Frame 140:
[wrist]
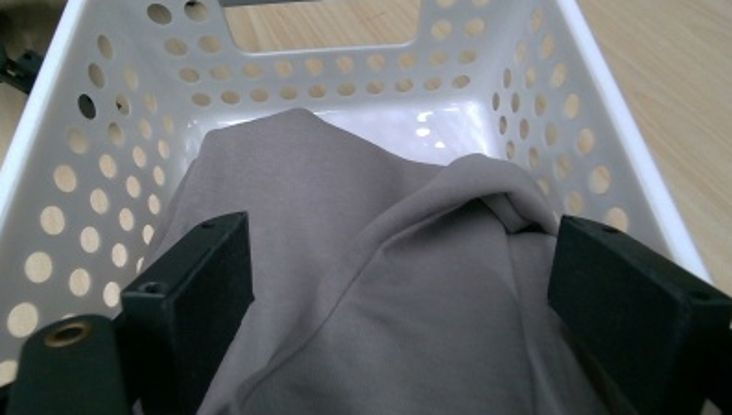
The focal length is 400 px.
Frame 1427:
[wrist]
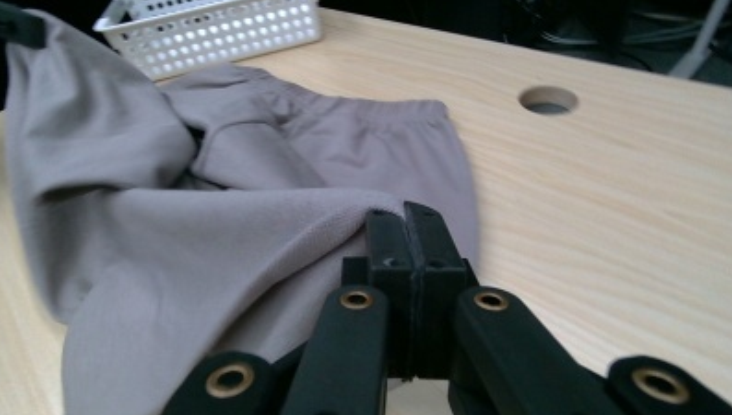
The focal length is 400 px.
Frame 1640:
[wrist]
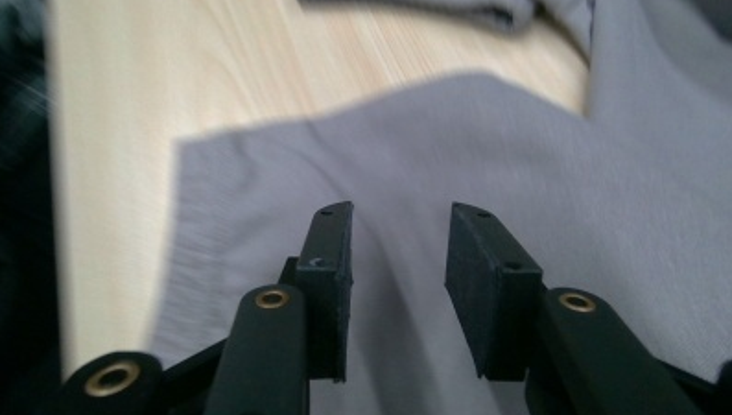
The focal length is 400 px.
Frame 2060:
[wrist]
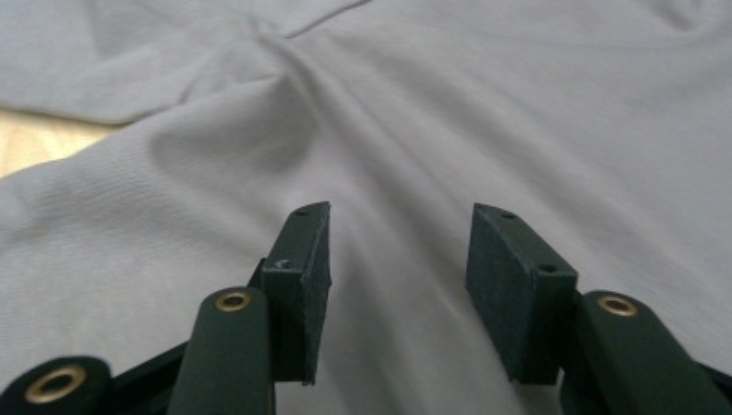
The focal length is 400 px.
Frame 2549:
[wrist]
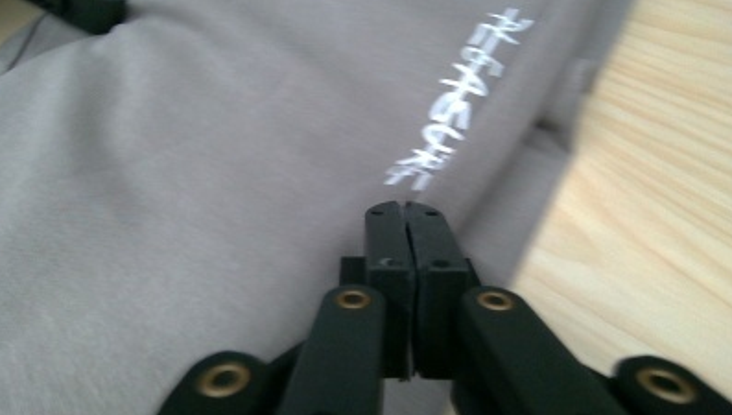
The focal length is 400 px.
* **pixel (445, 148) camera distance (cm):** 13
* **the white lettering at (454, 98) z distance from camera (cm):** 15
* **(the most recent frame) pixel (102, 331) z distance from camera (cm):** 10
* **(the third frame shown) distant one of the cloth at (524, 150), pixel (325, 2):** pixel (325, 2)
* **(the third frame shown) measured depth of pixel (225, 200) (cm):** 14
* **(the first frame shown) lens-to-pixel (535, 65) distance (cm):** 16
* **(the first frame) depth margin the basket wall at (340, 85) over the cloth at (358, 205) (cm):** 3
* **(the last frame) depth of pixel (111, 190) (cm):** 13
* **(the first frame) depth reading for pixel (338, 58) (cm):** 18
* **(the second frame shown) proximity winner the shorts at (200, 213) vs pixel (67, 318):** shorts at (200, 213)
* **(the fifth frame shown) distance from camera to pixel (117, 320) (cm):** 10
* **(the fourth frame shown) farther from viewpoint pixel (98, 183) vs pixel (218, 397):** pixel (98, 183)
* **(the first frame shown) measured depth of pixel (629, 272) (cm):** 7
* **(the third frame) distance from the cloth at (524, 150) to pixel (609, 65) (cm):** 6
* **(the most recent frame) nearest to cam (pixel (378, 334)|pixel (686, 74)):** pixel (378, 334)
